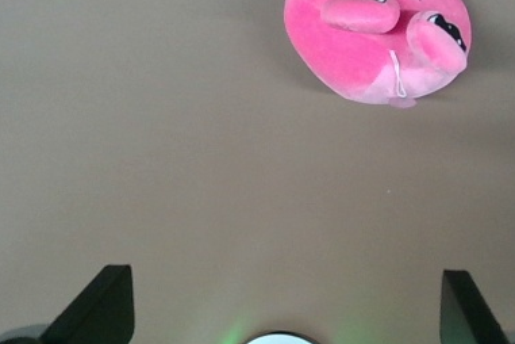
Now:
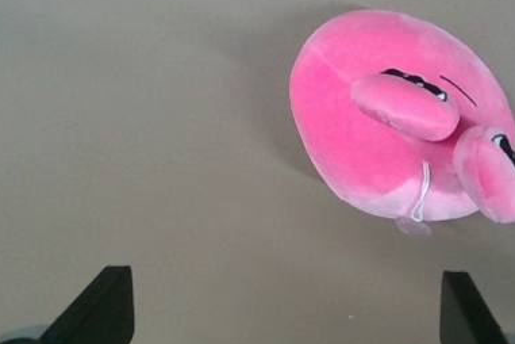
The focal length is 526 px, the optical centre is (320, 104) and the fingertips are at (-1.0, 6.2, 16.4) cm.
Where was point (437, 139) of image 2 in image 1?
[386, 31]
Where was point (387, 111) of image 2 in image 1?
[344, 21]
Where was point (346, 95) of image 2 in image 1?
[322, 19]
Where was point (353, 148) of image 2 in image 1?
[339, 56]
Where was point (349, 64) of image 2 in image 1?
out of view
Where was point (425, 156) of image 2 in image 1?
[389, 46]
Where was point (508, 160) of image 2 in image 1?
[442, 30]
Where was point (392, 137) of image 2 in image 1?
[362, 39]
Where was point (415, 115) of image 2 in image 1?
[363, 18]
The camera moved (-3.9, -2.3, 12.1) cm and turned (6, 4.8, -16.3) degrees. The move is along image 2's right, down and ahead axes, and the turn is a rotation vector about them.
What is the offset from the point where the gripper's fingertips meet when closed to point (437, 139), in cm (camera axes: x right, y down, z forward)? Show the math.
Same point in image 1: (386, 31)
Lens distortion: small
Without the rotation = (386, 31) rotated by (-6, -4.8, 16.3) degrees = (352, 101)
Parallax in x = 352 - 437 = -85 px
Pixels from centre = 352 - 320 = 32 px
Depth = (focal length · move right - pixels from centre · move ahead) / parallax = (526 · (-3.9) - 32 · 12.1) / (-85) = (-2051.4 - 387.2) / (-85) = -2438.6 / (-85) = 28.7 cm
Right of the camera = (x - centre x) · depth / focal length = (437 - 320) · 28.7 / 526 = 6.4 cm
Down from the camera = (y - centre y) · depth / focal length = (139 - 104) · 28.7 / 526 = 1.9 cm
From the fingertips = (right, down, depth) - fingertips = (6.4, 1.9, 28.7) - (-1.0, 6.2, 16.4) = (7.4, -4.3, 12.3) cm
Would the fingertips close on that exact spot? no
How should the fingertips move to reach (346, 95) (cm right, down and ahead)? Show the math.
Same point in image 1: (322, 19)
Lens distortion: small
Without the rotation = (322, 19) rotated by (-6, -4.8, 16.3) degrees = (294, 72)
Parallax in x = 294 - 346 = -52 px
Pixels from centre = 294 - 320 = -26 px
Depth = (focal length · move right - pixels from centre · move ahead) / parallax = (526 · (-3.9) - (-26) · 12.1) / (-52) = (-2051.4 - (-314.6)) / (-52) = -1736.8 / (-52) = 33.4 cm
Right of the camera = (x - centre x) · depth / focal length = (346 - 320) · 33.4 / 526 = 1.7 cm
Down from the camera = (y - centre y) · depth / focal length = (95 - 104) · 33.4 / 526 = -0.6 cm
From the fingertips = (right, down, depth) - fingertips = (1.7, -0.6, 33.4) - (-1.0, 6.2, 16.4) = (2.7, -6.8, 17.0) cm
Would the fingertips close on that exact spot? no
